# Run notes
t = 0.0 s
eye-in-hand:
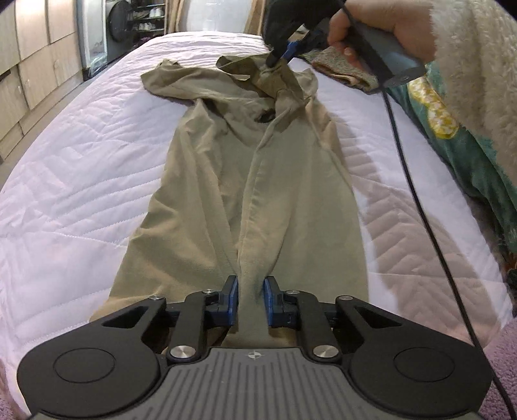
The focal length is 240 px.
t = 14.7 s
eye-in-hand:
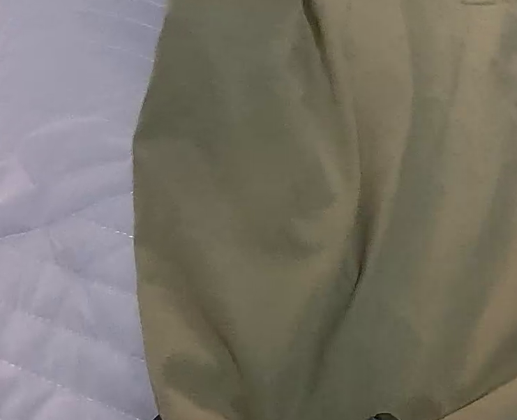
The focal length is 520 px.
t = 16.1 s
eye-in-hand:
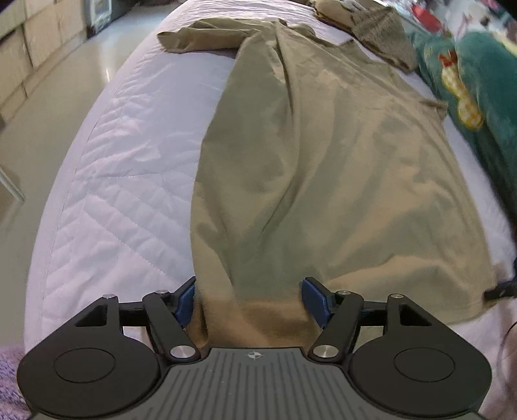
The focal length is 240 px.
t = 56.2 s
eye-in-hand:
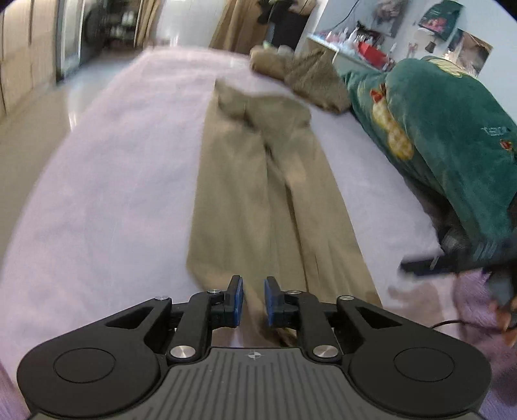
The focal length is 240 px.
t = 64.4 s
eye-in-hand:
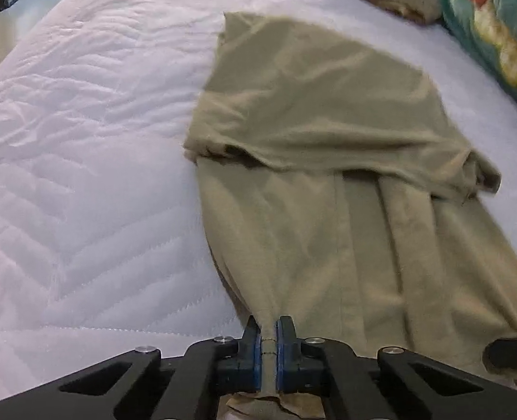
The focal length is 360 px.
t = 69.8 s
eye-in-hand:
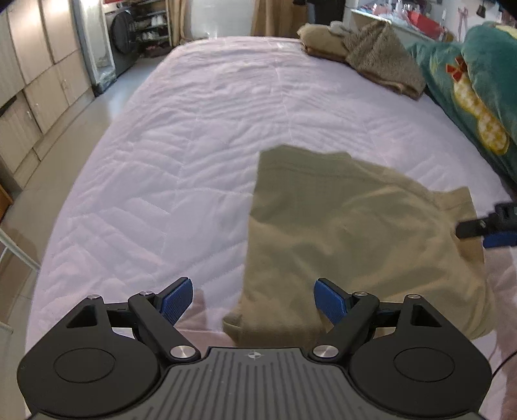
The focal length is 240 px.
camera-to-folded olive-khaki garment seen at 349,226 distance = 7.6 inches
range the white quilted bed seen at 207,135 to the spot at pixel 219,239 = 6.0 inches
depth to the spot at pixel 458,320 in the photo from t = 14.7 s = 7.6 inches
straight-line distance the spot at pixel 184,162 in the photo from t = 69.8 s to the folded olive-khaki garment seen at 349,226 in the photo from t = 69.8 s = 7.4 inches
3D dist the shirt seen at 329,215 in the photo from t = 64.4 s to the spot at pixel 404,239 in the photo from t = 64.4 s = 2.1 inches
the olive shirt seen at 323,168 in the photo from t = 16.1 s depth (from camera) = 9.0 inches
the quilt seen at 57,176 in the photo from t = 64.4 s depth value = 8.6 inches
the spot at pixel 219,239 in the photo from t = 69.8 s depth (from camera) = 8.2 inches
